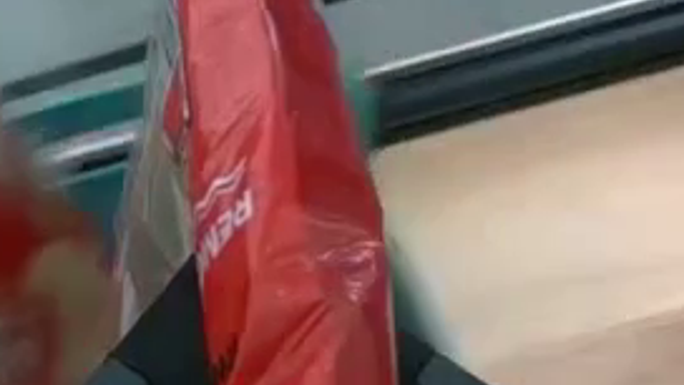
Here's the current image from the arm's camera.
What is the direct line distance between the spot at (660, 351) and the red popcorn bag at (270, 267)? Give it in meters. 0.213 metres
Estimate the camera's range to the spot at (660, 351). Give it in meters. 0.260 metres
Distance of the spot at (484, 295) relative to the spot at (262, 167)? Give it in meters. 0.206 metres
